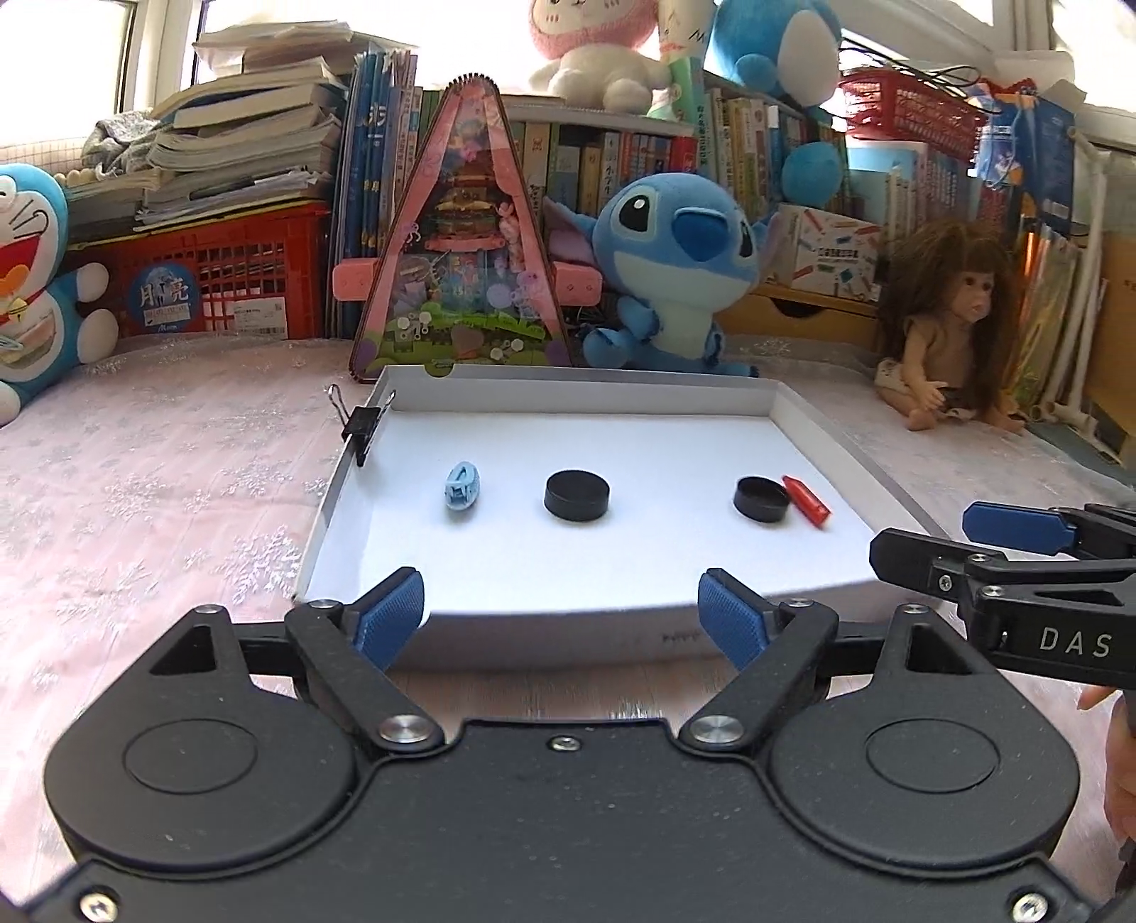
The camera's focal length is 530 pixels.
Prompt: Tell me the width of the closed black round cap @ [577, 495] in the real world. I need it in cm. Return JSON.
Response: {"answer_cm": 3.3}

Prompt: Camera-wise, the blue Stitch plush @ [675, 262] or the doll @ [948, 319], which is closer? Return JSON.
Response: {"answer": "blue Stitch plush"}

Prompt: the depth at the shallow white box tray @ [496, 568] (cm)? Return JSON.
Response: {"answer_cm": 23.2}

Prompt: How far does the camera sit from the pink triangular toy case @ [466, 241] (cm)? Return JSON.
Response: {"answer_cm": 39.0}

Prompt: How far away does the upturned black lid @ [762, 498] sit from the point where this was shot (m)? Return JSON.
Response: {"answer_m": 0.286}

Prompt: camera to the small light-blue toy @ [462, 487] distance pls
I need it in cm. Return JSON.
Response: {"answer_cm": 26.2}

